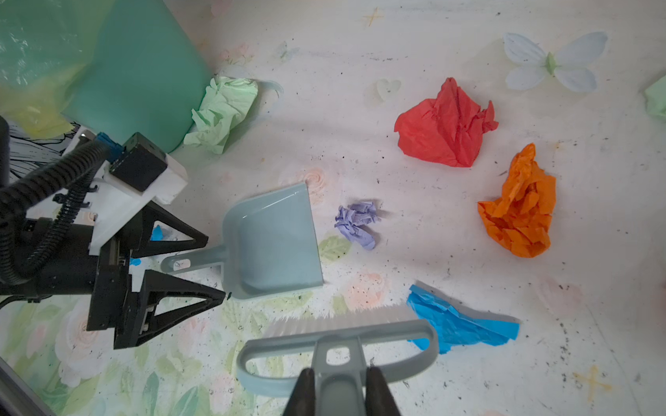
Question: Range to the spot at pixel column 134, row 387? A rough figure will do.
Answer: 315 millimeters.

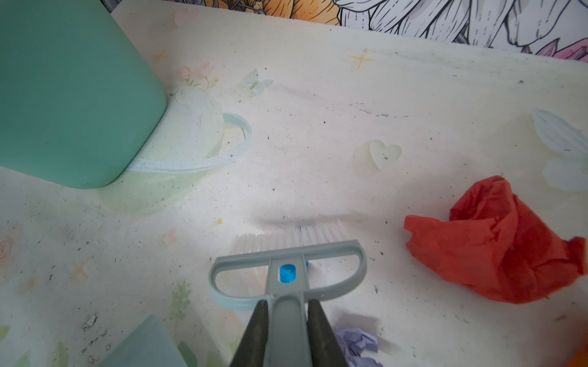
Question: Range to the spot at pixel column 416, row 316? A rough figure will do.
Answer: 174 millimeters.

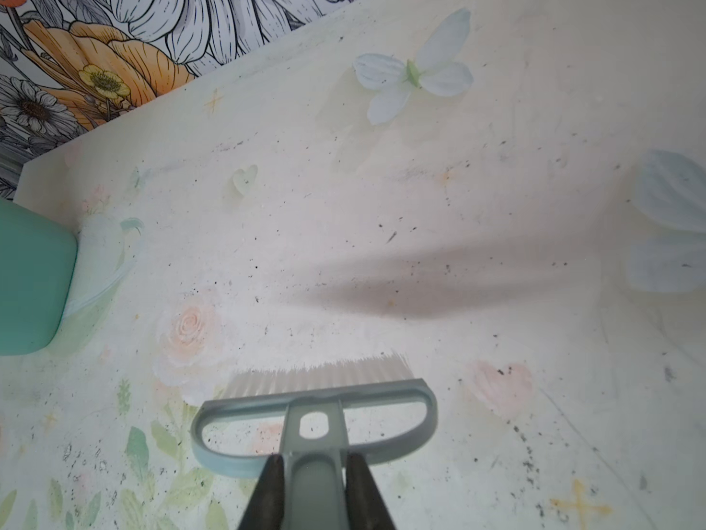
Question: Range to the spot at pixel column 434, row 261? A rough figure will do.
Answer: 248 millimeters.

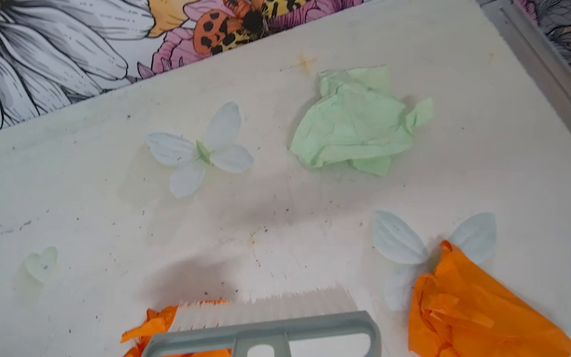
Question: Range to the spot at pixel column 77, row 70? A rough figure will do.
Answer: 354 millimeters.

